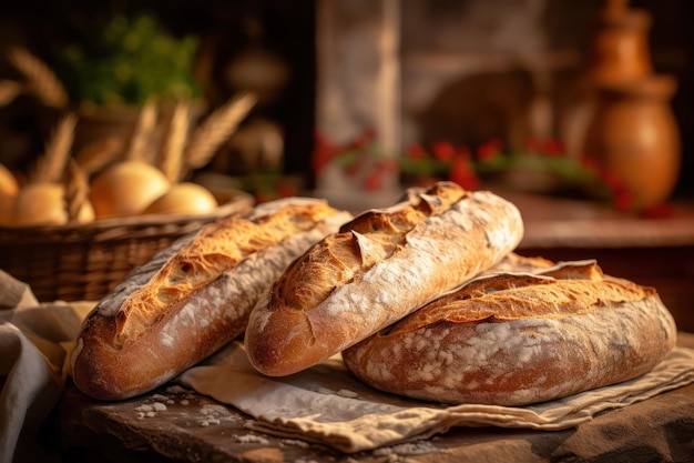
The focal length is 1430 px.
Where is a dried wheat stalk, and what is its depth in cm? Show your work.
Location: (175, 143)
Edge pixels: (170, 180), (182, 102)
Size in the image = √((182 − 170)² + (180 − 102)²) = 79 px
Actual size ≈ 8.7 cm
Distance from the camera = focal length × actual size / size in the image = 1430 × 8.7 / 79 = 157.5 cm
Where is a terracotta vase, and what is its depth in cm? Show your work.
Location: (636, 137)
Edge pixels: (625, 82), (651, 205)
Size in the image = √((651 − 625)² + (205 − 82)²) = 126 px
Actual size ≈ 19.4 cm
Distance from the camera = focal length × actual size / size in the image = 1430 × 19.4 / 126 = 220.2 cm
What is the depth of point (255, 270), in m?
1.181
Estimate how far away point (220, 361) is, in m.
1.172
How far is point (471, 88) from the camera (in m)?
2.491
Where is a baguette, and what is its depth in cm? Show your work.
Location: (519, 336)
Edge pixels: (346, 363), (669, 316)
Size in the image = √((669 − 346)² + (363 − 316)²) = 326 px
Actual size ≈ 24.9 cm
Distance from the camera = focal length × actual size / size in the image = 1430 × 24.9 / 326 = 109.2 cm
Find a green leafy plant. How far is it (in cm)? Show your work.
Location: (128, 63)
Edge pixels: (52, 66), (193, 61)
Size in the image = √((193 − 52)² + (66 − 61)²) = 141 px
Actual size ≈ 20.9 cm
Distance from the camera = focal length × actual size / size in the image = 1430 × 20.9 / 141 = 212.0 cm
